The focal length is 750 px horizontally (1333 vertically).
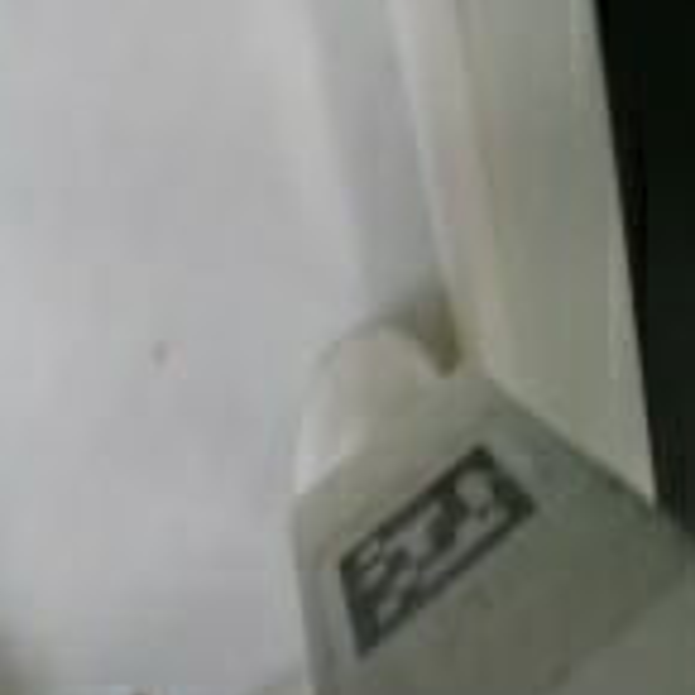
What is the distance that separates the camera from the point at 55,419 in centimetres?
14.3

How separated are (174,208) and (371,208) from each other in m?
0.035

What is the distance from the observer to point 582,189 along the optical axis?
0.398 ft

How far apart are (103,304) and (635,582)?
105 mm

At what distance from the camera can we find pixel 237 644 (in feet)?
0.502

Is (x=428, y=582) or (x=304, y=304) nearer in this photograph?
(x=428, y=582)

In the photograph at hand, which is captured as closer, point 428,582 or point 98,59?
point 428,582

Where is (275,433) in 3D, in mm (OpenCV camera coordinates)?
(-14, 9, 147)

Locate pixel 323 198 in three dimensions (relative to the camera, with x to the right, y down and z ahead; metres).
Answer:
(-0.004, -0.016, 0.142)

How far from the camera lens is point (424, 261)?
14.5 cm

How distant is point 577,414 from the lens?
12.7cm

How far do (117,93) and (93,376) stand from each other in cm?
2.9

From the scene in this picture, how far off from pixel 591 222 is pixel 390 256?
0.039 m

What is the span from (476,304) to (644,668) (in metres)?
0.065

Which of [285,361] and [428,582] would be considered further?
[285,361]

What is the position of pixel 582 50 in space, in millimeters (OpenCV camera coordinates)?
(37, -27, 118)

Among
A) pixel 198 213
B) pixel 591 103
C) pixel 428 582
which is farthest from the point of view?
pixel 198 213

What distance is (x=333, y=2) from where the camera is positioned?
137mm

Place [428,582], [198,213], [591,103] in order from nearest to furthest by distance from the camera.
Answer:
[428,582], [591,103], [198,213]

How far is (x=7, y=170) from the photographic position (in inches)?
5.34

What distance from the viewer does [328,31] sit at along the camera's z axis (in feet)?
0.451

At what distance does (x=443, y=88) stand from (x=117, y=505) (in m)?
0.075

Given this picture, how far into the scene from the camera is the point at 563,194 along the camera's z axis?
121 millimetres
